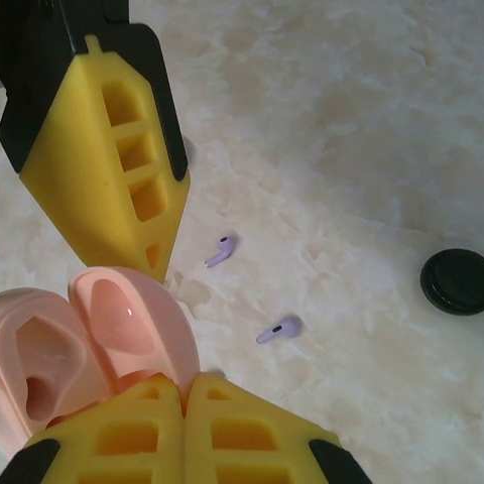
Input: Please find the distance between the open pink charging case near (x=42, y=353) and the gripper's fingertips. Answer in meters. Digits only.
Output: 0.034
